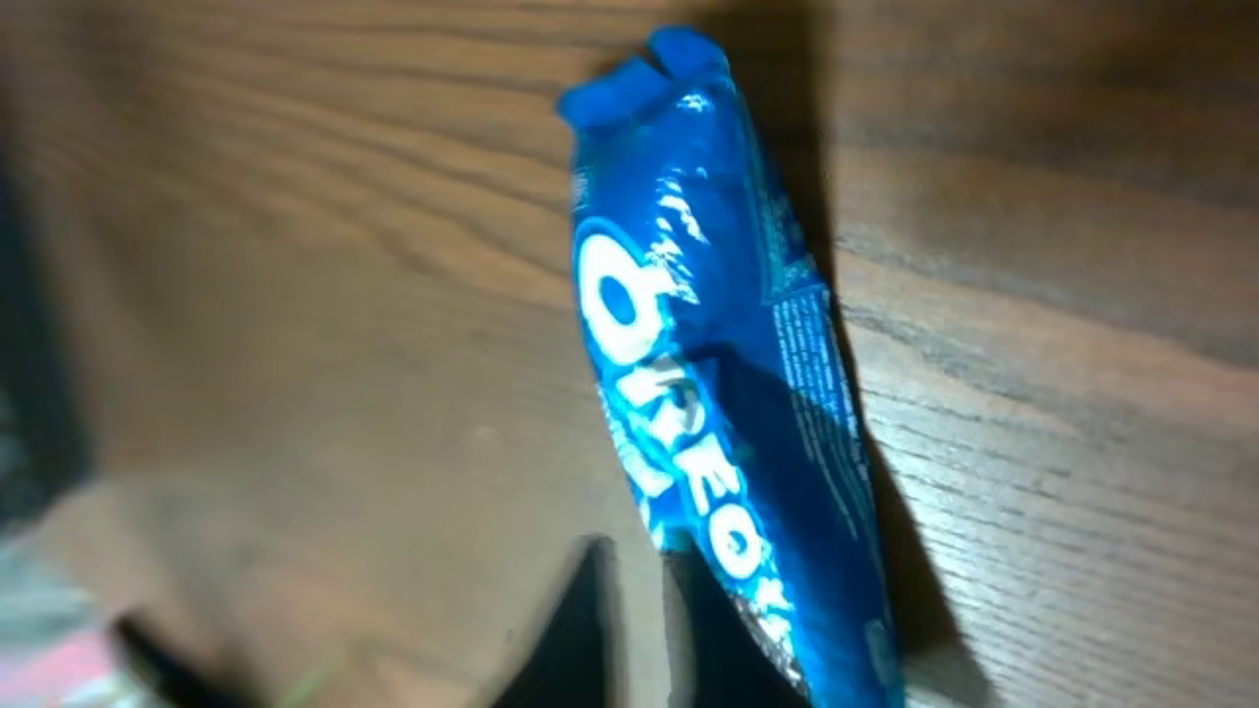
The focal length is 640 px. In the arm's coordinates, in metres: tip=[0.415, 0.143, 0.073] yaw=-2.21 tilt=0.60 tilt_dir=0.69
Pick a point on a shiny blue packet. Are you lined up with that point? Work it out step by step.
Shiny blue packet: at (701, 286)
Going straight down, the gripper lands at: (735, 480)
Error right in the picture: about -0.010 m
Error up in the picture: about 0.037 m
Picture right, in the arm's axes = (cos(yaw), sin(yaw)) = (cos(-2.21), sin(-2.21)) = (-0.597, -0.803)
Picture up, in the arm's axes = (-sin(yaw), cos(yaw)) = (0.803, -0.597)
Move = error right * picture right + error up * picture up = -0.010 * (-0.597, -0.803) + 0.037 * (0.803, -0.597) = (0.036, -0.014) m
Target = tip + move = (0.415, 0.143) + (0.036, -0.014) = (0.451, 0.129) m
Distance to move = sqrt(0.036^2 + (-0.014)^2) = 0.039 m
Lined up (within 0.02 m)? 0.039 >= 0.02, so no
